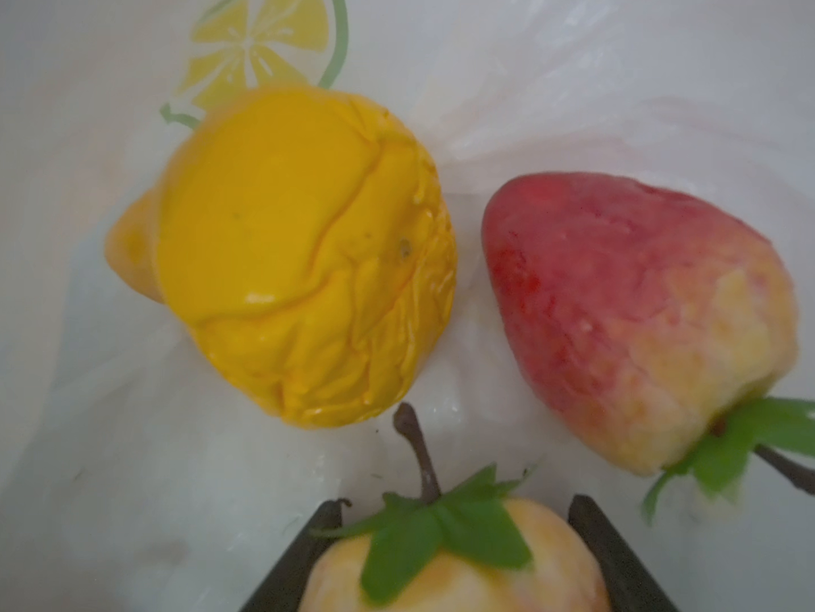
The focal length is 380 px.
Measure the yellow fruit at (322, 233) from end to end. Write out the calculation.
Real size ≈ 5.7 cm
Endpoints: (212, 363), (409, 132)
Size in pixels = √((409 − 212)² + (363 − 132)²) = 304 px
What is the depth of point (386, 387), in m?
0.082
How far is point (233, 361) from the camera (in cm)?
6.6
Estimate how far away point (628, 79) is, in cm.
14.1
